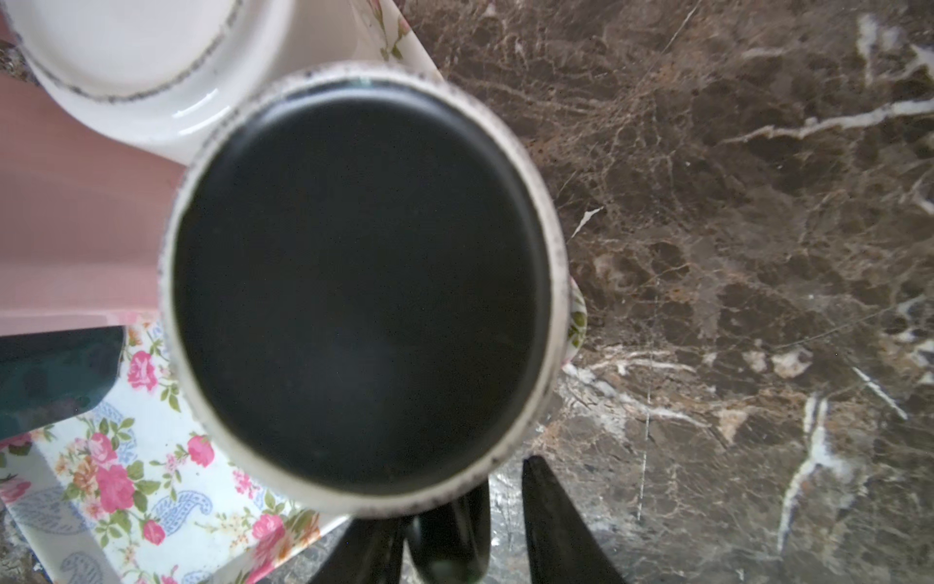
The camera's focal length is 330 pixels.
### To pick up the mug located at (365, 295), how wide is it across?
roughly 7.8 cm

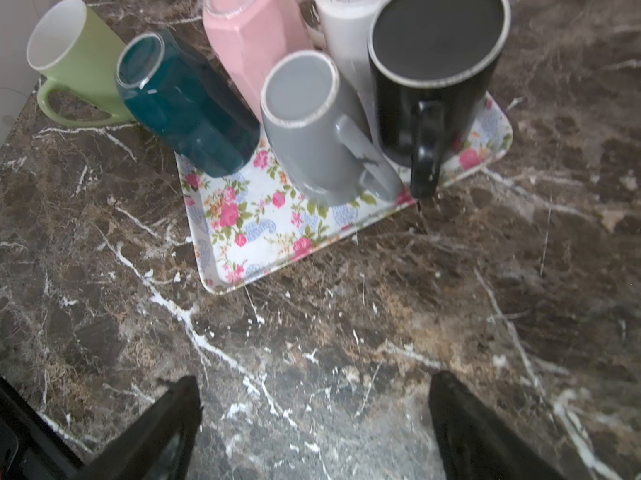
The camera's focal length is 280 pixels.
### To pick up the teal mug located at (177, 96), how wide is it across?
roughly 7.0 cm

